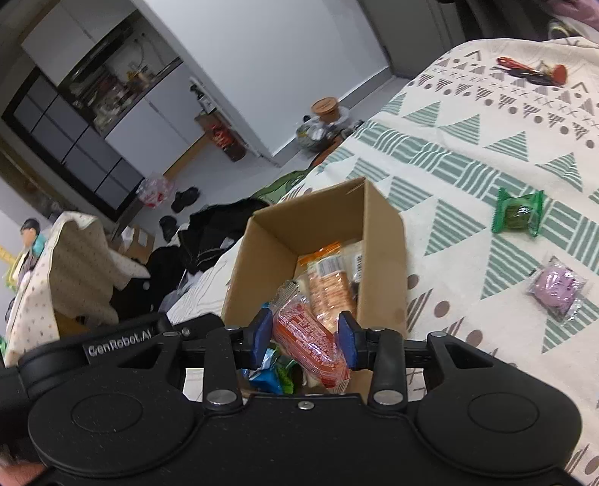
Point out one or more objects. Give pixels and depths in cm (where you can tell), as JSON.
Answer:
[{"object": "purple sweet", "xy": [556, 287]}, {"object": "red packet", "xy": [305, 330], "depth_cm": 13.1}]

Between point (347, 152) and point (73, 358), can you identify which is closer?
point (73, 358)

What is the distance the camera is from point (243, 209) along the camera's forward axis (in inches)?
43.92

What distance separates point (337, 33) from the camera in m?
1.179

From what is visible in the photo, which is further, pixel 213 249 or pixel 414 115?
pixel 213 249

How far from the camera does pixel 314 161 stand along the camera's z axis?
1.304 meters

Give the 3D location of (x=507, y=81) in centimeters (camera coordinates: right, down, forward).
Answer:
(36.7, -28.9, 34.0)

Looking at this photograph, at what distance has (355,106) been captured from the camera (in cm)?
142.9

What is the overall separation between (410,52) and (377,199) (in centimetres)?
146.4

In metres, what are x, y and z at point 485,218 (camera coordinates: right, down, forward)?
(0.207, -0.028, 0.267)

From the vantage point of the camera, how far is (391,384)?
0.201ft

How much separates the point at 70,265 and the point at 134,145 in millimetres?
1675

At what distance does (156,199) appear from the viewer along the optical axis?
2073 mm

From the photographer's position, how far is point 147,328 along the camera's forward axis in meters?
0.118

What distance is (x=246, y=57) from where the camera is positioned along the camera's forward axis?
3.527 feet

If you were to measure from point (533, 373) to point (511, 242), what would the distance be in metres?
0.138

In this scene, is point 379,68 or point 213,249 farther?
point 379,68

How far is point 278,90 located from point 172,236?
1.028m
